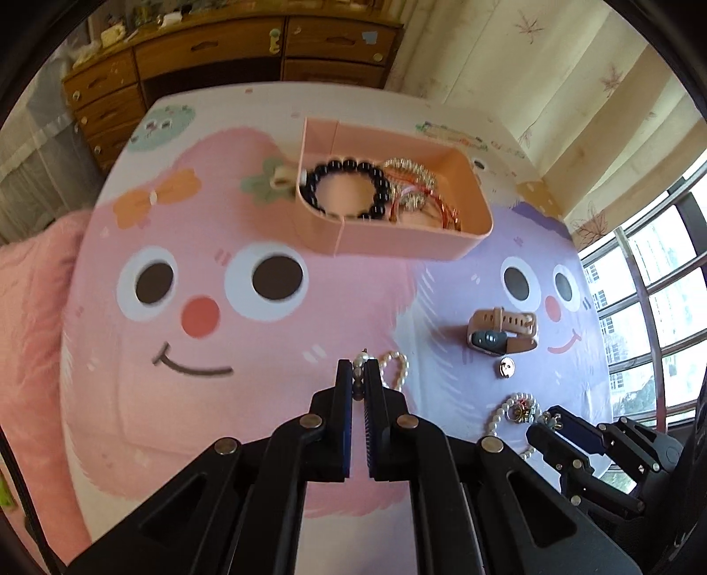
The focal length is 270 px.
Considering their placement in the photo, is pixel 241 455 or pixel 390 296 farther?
pixel 390 296

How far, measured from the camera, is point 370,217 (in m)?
0.24

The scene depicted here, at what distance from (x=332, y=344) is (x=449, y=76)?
0.58 meters

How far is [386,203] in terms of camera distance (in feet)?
0.81

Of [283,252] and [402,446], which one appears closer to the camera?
[402,446]

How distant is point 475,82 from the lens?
0.35 meters

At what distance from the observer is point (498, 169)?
340mm

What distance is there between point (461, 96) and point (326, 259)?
1.532 ft

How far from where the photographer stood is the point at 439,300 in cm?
23.5

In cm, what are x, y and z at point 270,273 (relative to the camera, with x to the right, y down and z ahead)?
(-6.6, -2.2, 21.3)

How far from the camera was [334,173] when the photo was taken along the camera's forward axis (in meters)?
0.26

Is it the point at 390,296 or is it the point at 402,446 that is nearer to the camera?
the point at 402,446

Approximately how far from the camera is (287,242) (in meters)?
0.23

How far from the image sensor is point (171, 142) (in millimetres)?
245

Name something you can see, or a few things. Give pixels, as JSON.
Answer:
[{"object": "black bead bracelet", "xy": [345, 188]}]

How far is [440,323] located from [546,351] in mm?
145

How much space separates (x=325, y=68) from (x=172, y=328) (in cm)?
89.7

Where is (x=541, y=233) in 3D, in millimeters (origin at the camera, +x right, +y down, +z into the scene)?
(270, -95, 310)
